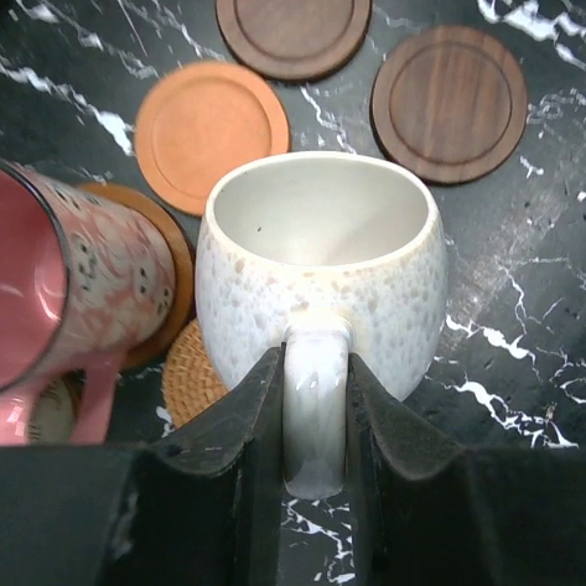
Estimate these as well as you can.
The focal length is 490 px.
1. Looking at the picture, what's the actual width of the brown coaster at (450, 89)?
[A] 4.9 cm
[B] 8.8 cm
B
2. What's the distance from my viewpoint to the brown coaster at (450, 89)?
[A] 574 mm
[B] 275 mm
B
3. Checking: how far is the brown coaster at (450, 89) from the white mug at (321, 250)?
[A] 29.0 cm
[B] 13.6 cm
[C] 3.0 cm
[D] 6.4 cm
B
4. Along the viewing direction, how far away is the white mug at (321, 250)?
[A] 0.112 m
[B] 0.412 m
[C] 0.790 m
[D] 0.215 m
D
